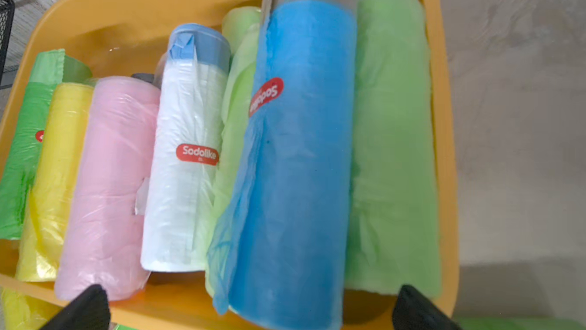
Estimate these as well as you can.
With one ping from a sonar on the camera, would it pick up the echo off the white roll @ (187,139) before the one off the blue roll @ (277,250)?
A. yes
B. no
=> B. no
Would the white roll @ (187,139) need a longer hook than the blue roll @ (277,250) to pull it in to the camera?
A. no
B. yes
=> B. yes
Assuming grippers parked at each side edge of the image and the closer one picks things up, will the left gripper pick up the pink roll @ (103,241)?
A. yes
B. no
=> A. yes
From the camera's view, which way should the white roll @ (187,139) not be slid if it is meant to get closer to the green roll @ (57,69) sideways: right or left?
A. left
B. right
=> B. right
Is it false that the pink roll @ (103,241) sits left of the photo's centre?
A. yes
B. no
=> B. no
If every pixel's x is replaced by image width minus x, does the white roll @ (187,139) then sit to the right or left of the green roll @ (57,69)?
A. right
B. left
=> B. left
